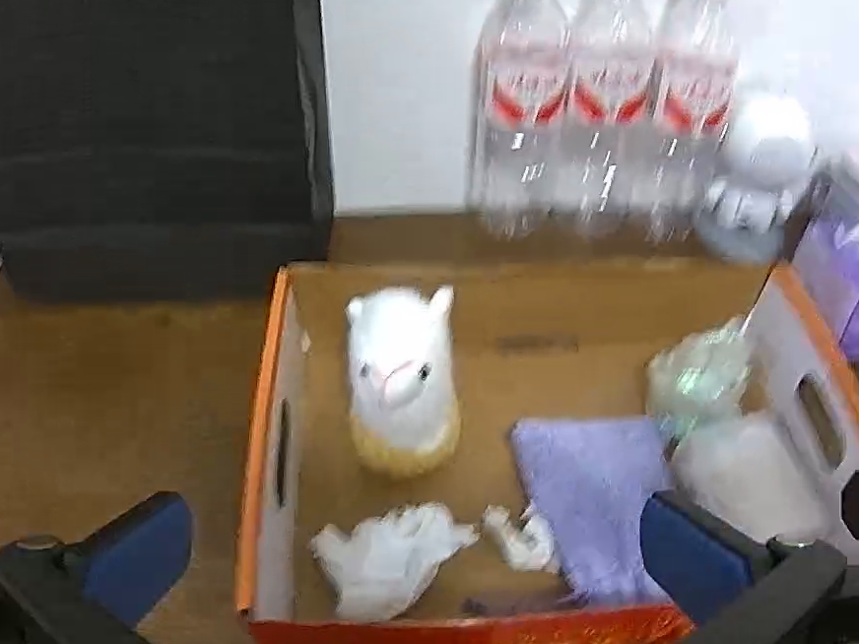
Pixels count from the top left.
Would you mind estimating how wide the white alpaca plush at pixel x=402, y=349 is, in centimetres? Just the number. 4.8
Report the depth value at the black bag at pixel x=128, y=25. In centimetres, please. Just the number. 38.4
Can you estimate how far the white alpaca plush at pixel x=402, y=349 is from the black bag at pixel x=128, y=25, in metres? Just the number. 0.253
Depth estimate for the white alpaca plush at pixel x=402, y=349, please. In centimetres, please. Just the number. 33.2
